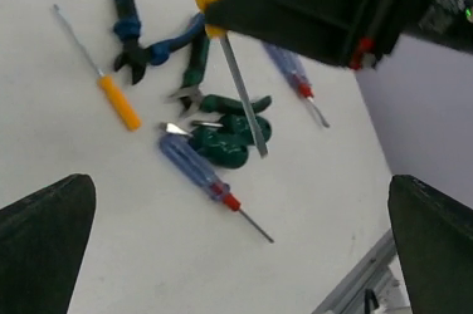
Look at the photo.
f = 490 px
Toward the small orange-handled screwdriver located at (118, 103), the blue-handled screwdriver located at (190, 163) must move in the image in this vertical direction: up.
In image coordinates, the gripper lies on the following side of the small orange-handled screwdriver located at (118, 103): right.
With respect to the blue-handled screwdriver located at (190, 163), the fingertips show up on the right side of the frame.
